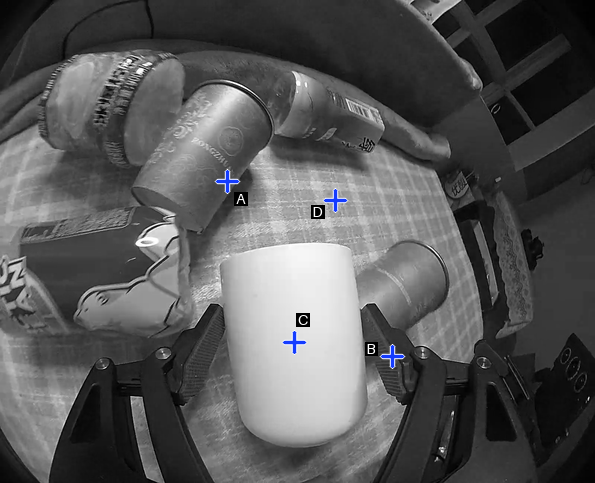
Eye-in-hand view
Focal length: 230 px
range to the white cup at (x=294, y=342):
8.5 centimeters
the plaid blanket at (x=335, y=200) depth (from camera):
21.3 centimeters
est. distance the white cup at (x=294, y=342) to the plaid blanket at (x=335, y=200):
15.7 centimeters
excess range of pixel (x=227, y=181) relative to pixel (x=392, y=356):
4.6 centimeters
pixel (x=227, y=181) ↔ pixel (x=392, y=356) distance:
11.7 centimeters
